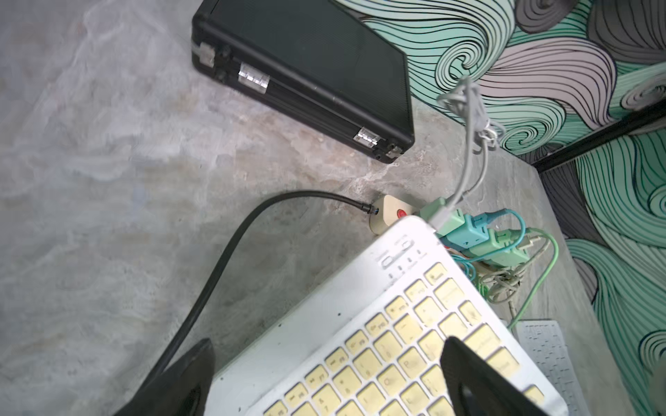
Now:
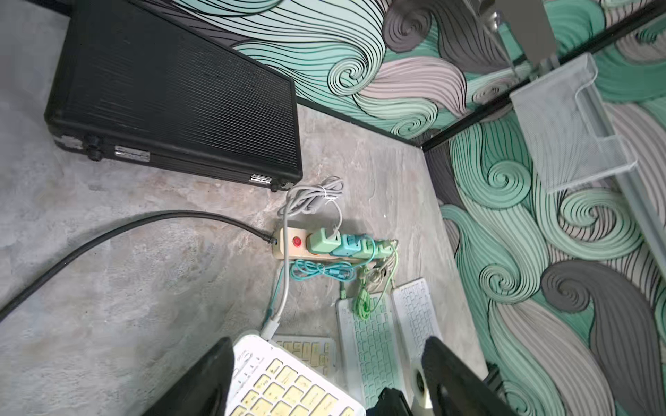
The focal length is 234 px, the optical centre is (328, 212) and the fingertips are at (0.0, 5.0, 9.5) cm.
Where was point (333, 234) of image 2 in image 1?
[453, 208]
